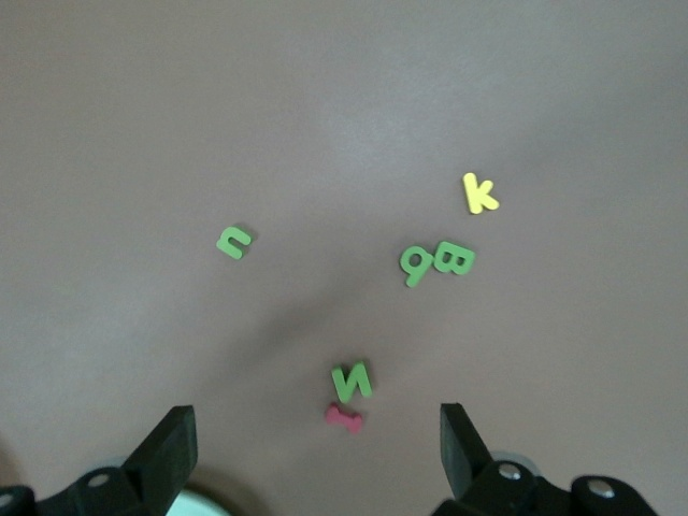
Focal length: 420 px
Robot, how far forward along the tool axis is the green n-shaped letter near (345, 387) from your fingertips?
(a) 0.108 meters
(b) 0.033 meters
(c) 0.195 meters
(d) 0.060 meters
c
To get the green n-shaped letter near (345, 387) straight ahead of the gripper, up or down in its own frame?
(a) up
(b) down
b
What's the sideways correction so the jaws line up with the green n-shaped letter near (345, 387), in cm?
Right by 1.2 centimeters
